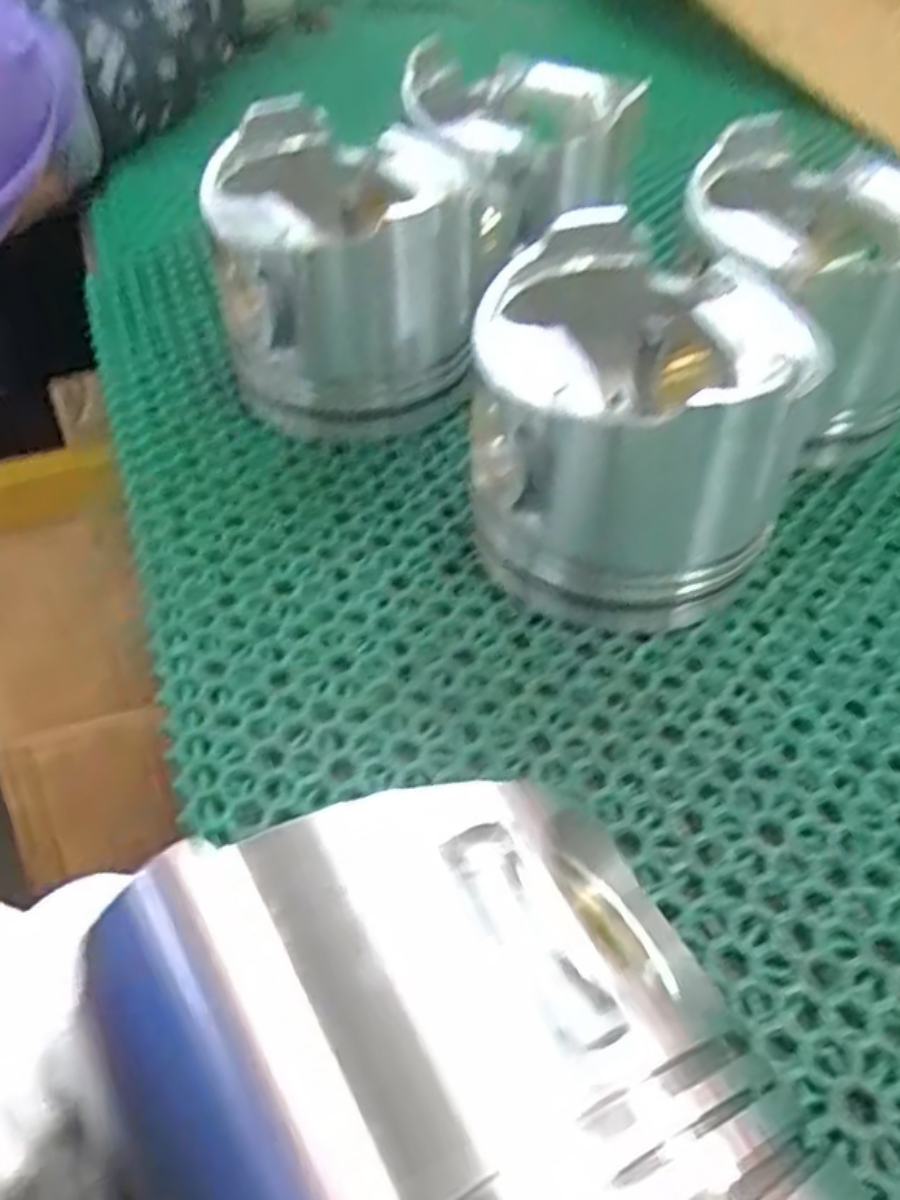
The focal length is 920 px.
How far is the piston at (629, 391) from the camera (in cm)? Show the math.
Edge pixels: (621, 206), (621, 629)
True span ≈ 15.1 cm
Span in pixels = 629 − 206 = 423 px
Depth = focal length × true span / span in pixels = 920 × 15.1 / 423 = 32.8 cm
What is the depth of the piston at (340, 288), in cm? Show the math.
Edge pixels: (303, 96), (305, 438)
True span ≈ 14.9 cm
Span in pixels = √((305 − 303)² + (438 − 96)²) = 342 px
Depth = focal length × true span / span in pixels = 920 × 14.9 / 342 = 40.1 cm
